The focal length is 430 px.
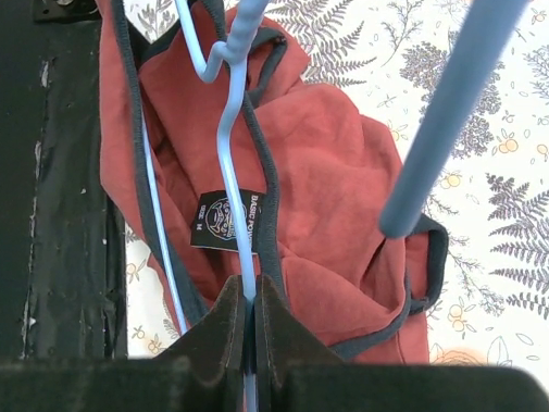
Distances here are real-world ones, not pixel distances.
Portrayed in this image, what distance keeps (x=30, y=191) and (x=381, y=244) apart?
29.3 centimetres

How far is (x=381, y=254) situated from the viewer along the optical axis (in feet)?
0.84

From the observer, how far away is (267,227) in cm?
25.7

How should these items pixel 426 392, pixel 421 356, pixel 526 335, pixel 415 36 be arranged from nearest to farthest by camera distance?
pixel 426 392
pixel 421 356
pixel 526 335
pixel 415 36

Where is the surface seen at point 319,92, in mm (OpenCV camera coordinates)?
(33, -83, 323)

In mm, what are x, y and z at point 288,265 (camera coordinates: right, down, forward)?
(8, 37, 259)

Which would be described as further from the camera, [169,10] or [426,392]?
[169,10]

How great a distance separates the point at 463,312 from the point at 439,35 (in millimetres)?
252

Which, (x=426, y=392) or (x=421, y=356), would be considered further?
(x=421, y=356)

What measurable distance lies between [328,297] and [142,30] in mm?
322

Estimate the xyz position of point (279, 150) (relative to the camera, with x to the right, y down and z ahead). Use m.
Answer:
(0.004, -0.039, 0.308)

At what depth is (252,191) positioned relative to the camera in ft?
0.88

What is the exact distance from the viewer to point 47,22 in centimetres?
42.8

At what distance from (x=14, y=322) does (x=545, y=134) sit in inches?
17.89

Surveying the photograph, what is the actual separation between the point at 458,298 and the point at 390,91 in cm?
18.4

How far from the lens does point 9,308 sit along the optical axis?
0.32 m

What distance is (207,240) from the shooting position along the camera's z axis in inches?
9.79

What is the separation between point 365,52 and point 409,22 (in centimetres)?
5.4

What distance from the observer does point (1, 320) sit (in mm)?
318

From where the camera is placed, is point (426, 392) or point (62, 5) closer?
point (426, 392)

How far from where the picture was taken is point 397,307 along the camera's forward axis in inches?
9.44

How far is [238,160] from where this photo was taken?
28.4 cm

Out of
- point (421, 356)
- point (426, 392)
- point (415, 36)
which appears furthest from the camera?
point (415, 36)
